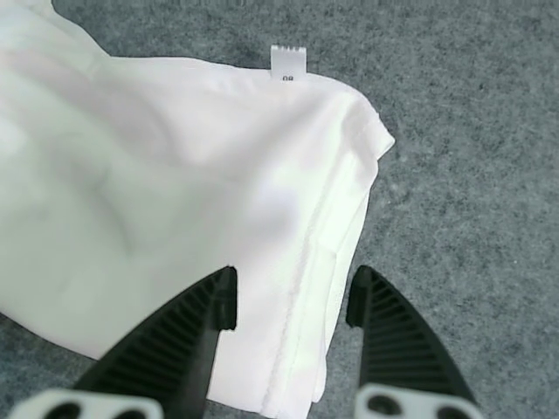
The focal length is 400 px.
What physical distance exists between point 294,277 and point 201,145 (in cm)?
7.4

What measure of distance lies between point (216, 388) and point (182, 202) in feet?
0.27

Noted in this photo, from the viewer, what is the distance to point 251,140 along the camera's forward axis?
0.601 feet

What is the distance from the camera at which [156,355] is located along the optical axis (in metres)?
0.09

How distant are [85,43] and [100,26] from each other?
0.89 inches

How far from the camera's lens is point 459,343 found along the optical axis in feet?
0.62

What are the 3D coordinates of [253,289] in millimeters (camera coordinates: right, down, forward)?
(-9, 38, 176)

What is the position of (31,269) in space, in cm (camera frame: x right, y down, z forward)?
(-10.5, 2.8, 17.2)

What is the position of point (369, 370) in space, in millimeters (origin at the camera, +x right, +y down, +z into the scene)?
(21, 36, 86)

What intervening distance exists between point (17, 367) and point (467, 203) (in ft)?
0.73

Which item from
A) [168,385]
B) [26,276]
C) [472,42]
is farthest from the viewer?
[472,42]

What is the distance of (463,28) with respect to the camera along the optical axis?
22.3 cm

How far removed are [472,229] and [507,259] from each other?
0.072 ft

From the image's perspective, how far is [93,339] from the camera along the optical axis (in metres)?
0.17

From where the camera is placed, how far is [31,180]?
178mm

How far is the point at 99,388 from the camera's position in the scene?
3.11 inches

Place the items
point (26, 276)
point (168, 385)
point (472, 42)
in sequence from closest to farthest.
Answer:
point (168, 385)
point (26, 276)
point (472, 42)

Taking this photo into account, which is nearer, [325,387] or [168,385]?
[168,385]

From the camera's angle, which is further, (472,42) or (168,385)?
(472,42)

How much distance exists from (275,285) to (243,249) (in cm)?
2.2

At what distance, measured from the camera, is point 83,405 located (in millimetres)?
71

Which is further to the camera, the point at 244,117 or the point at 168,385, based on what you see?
the point at 244,117

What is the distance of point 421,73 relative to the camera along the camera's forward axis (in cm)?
21.5
